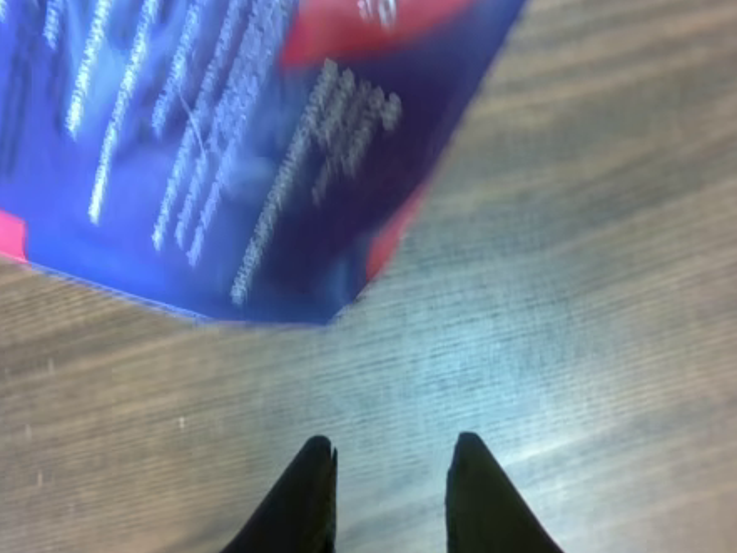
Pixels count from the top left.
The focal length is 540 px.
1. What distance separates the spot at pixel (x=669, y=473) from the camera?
0.193 metres.
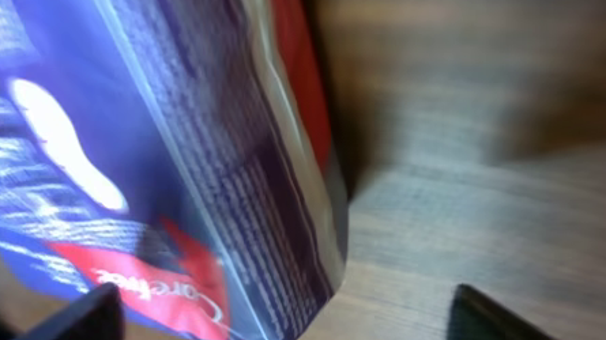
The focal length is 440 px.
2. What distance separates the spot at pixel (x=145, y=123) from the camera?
0.074 metres.
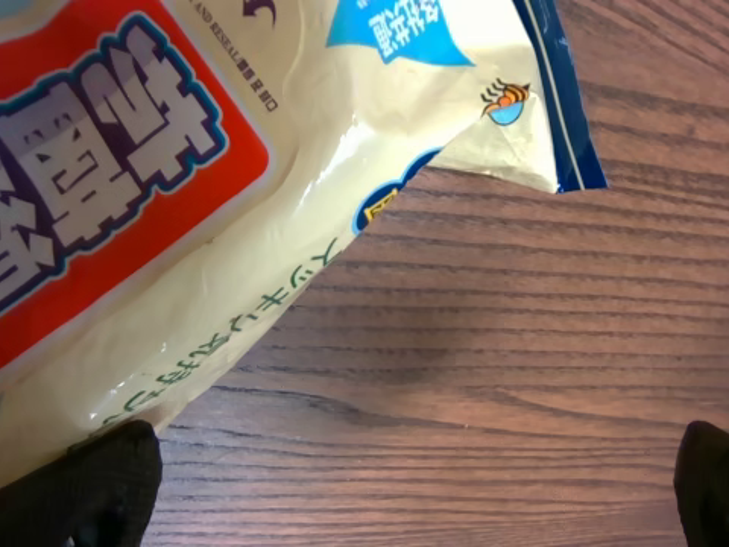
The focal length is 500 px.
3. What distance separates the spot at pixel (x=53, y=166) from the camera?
0.078 metres.
